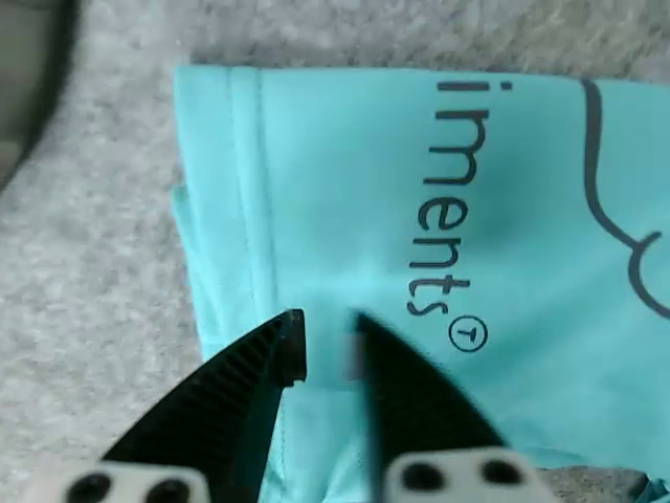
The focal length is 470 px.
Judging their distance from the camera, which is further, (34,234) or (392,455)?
(34,234)

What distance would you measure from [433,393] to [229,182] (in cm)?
6.8

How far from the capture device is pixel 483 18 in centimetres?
10.3

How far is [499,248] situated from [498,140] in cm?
3.1

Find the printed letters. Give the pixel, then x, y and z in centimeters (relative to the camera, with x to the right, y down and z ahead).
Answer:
[445,210], at (3.2, -0.9, 12.5)

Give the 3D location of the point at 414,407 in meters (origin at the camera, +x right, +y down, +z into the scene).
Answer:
(0.018, 0.031, 0.092)

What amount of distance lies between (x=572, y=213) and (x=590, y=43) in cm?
4.1

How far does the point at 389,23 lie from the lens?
0.104 metres

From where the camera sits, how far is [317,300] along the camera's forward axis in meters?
0.139

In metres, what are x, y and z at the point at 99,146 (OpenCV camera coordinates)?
(-0.056, -0.025, 0.119)

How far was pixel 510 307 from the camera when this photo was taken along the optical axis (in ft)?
0.457

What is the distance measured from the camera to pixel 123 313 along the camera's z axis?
149 mm

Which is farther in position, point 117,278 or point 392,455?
point 117,278

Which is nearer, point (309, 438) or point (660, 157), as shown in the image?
point (660, 157)

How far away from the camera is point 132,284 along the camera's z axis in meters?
0.143

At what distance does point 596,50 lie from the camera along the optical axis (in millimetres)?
107

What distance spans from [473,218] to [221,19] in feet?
0.256

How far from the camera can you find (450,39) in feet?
0.347
